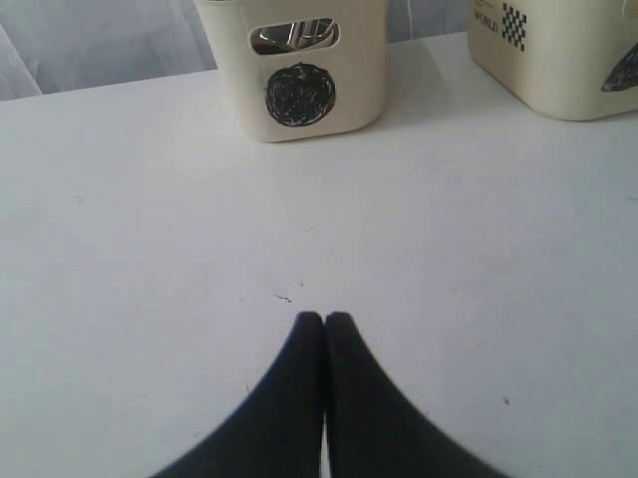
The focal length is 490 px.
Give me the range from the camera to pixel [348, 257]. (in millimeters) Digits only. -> 356
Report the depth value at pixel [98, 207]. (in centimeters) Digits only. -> 45.9
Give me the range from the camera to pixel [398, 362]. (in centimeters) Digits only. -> 28.0
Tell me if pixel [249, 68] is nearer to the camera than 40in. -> Yes.
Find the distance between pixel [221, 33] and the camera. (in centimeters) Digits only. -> 42.2
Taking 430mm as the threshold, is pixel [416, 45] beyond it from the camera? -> Yes.
